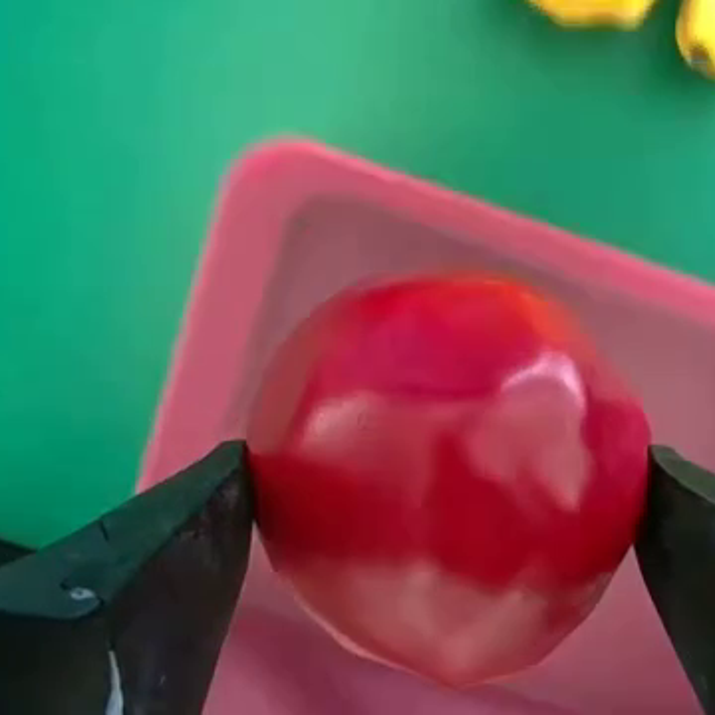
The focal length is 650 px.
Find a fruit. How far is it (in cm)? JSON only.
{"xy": [447, 428], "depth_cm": 8.6}
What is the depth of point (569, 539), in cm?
8.8
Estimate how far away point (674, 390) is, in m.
0.246
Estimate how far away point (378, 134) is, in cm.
23.3
